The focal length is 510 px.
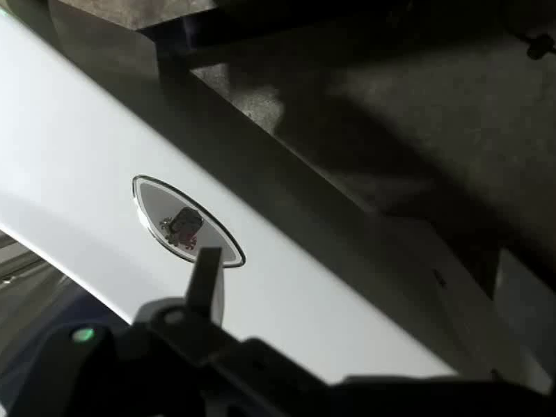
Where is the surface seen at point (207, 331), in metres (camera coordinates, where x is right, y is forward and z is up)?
(-0.015, 0.110, -0.027)

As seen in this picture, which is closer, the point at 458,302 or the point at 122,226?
the point at 122,226

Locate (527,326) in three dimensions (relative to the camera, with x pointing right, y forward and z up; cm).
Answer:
(6.9, 14.4, -3.3)

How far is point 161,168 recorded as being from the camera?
405 mm

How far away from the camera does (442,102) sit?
1.224m

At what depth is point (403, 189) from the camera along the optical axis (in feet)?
4.210

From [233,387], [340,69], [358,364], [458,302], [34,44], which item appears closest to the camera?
[233,387]

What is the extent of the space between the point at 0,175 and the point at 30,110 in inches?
2.37

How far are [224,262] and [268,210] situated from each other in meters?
0.062

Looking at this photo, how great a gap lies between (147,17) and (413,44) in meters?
0.657

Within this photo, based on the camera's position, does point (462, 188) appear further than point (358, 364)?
Yes

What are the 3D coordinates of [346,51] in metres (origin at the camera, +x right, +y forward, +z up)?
(0.166, 1.231, 0.378)

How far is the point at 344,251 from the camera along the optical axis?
0.542 metres

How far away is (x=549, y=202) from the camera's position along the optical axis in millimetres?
1239

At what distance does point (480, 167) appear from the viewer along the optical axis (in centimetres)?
124.3

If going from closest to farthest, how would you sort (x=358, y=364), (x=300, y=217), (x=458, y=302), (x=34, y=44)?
(x=34, y=44) < (x=358, y=364) < (x=300, y=217) < (x=458, y=302)

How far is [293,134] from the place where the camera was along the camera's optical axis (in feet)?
4.250

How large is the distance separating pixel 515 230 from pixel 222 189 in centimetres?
106.3

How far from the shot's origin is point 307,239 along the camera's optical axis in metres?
0.473

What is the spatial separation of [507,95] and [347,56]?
382mm

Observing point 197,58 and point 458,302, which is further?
point 197,58

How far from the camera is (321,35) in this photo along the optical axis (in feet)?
4.037

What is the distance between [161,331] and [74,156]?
0.332 metres
